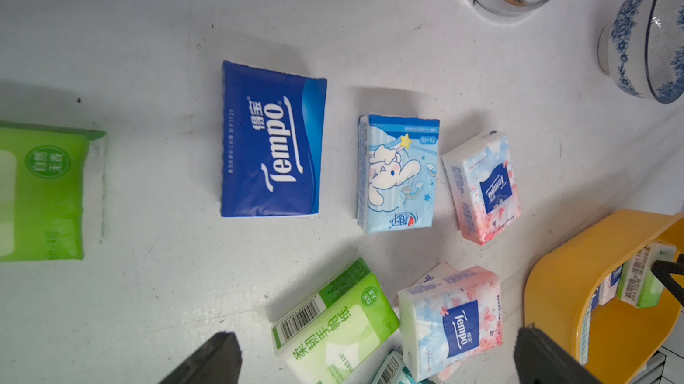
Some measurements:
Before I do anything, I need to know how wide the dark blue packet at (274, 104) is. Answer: Around 5.0 cm.
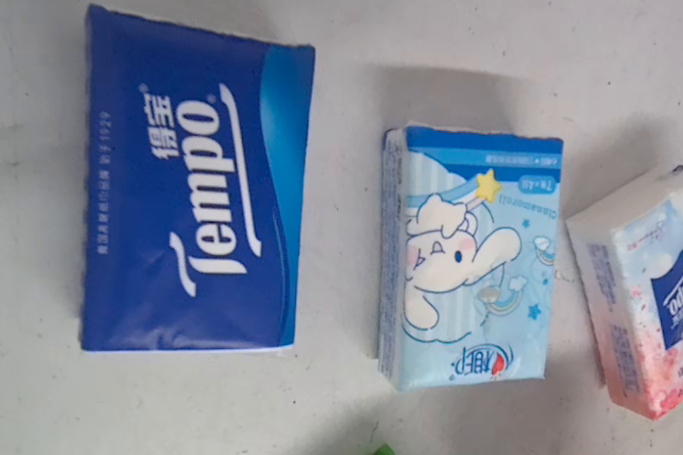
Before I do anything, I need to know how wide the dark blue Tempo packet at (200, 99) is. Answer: Around 5.0 cm.
